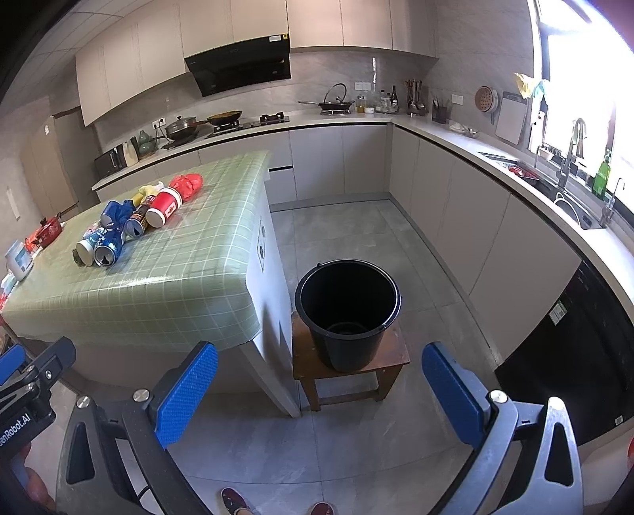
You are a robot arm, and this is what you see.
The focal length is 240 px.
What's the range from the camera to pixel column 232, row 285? 13 inches from the camera.
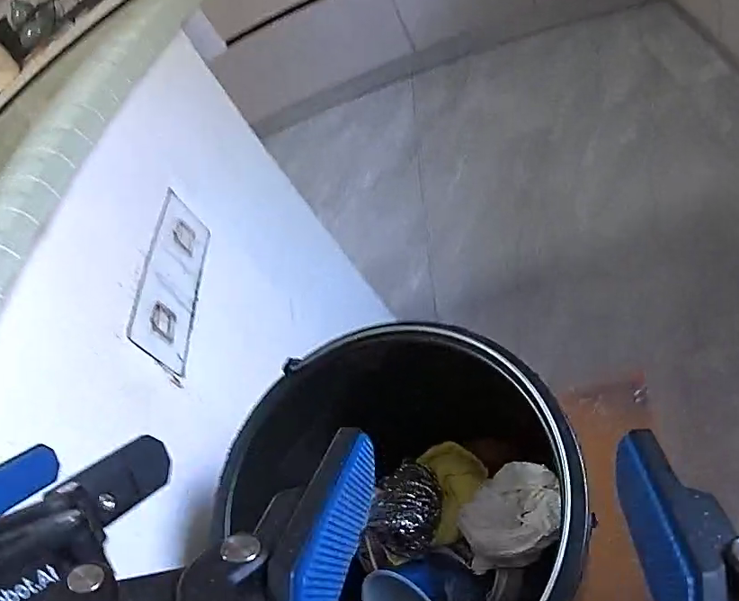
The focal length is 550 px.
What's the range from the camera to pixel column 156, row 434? 18 inches from the camera.
